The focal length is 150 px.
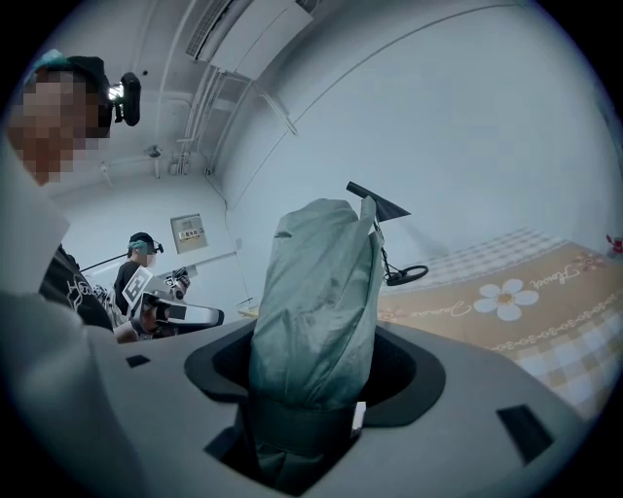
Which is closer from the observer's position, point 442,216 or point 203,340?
point 203,340

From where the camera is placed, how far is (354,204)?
3.222 ft

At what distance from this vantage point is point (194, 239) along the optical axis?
6.194 ft

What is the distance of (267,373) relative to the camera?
6.9 centimetres

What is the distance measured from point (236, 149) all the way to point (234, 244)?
4.903ft

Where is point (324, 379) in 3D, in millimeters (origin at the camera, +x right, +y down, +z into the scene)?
(9, 76, 66)

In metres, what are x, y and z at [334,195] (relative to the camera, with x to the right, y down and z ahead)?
(0.192, -0.390, 1.064)

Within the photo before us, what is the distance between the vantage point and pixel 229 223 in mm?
2300

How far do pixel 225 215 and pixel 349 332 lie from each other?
2745 mm

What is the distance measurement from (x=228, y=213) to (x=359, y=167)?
2.221 m

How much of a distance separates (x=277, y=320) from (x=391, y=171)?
0.999m

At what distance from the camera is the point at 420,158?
0.636 m

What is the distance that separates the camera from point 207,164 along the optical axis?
6.958 ft

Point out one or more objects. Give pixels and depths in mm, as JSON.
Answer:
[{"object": "umbrella", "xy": [317, 293], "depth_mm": 83}]

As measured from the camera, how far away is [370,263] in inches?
3.78

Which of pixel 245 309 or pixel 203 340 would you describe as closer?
pixel 203 340

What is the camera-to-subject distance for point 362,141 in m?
0.816

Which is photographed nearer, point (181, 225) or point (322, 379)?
point (322, 379)
